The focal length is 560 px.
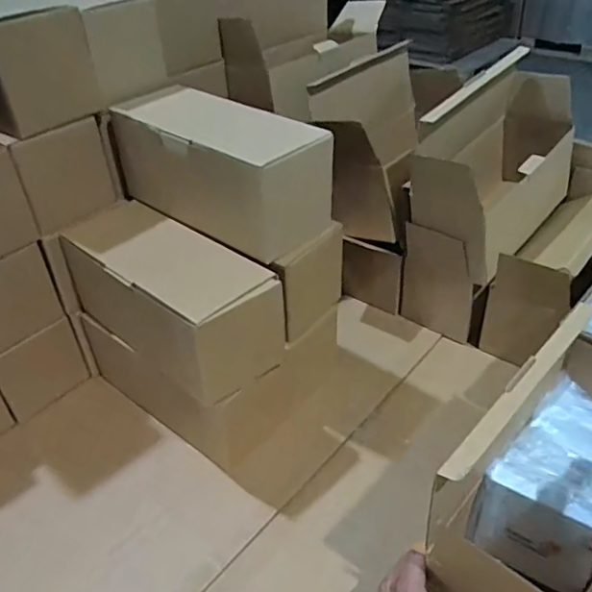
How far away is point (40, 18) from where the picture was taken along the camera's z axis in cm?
49.0

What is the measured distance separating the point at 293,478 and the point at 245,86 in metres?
0.47

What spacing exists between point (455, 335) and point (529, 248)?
0.14 metres

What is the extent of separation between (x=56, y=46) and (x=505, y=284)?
0.51 meters

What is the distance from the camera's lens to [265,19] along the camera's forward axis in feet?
2.43

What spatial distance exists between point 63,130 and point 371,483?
45.6 centimetres

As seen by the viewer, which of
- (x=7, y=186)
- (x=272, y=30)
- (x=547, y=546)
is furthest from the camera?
(x=272, y=30)

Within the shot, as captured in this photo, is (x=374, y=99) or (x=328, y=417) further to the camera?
(x=374, y=99)

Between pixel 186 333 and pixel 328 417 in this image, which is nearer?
pixel 186 333

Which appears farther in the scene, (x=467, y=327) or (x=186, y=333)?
(x=467, y=327)

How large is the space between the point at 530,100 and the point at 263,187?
41.6 cm

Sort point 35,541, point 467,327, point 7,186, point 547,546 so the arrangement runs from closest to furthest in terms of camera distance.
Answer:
1. point 547,546
2. point 35,541
3. point 7,186
4. point 467,327

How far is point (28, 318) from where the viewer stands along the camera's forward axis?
59.0 cm

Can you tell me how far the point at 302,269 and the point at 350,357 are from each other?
169 millimetres

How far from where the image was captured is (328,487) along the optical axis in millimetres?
545

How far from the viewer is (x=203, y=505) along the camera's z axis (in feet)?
1.85

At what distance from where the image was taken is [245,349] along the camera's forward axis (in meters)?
0.51

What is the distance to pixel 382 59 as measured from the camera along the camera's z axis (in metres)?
0.72

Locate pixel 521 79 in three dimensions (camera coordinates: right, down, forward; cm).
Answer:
(27.9, -26.9, 69.7)

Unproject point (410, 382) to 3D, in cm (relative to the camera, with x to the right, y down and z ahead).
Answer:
(13.3, 10.1, 65.3)

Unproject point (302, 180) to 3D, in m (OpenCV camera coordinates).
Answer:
(0.006, -0.104, 0.503)

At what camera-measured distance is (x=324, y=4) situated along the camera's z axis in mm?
805

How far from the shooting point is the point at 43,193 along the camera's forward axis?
21.73 inches
